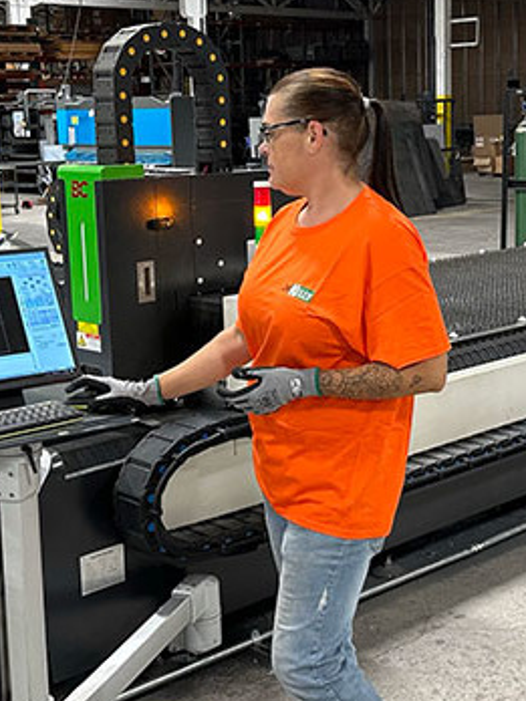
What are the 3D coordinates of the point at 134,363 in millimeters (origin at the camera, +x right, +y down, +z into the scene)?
(-360, 35, 3268)

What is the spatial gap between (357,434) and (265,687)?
133 cm

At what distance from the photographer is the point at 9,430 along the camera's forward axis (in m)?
2.55

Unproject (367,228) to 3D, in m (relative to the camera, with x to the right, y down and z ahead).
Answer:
(0.19, -0.22, 2.03)

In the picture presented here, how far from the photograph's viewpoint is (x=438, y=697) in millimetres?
3059

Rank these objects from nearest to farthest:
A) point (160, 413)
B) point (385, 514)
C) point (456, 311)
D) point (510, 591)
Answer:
point (385, 514) < point (160, 413) < point (510, 591) < point (456, 311)

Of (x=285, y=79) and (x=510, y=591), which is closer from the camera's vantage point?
(x=285, y=79)

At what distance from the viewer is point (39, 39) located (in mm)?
19791

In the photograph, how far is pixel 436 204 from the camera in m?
14.7

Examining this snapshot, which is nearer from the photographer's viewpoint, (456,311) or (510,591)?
(510,591)

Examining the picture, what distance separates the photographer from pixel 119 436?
9.75ft

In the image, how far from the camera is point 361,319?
204 centimetres

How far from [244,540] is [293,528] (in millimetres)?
948

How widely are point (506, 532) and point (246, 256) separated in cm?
136

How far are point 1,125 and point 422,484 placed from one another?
1493 centimetres

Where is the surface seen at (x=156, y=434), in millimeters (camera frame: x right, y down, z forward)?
(-262, 205, 2884)

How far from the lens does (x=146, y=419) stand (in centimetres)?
304

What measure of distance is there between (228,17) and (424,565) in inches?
811

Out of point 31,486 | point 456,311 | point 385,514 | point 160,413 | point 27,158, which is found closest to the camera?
point 385,514

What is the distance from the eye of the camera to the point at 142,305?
10.6 ft

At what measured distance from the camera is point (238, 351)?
236 cm

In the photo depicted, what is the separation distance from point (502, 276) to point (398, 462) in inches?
137
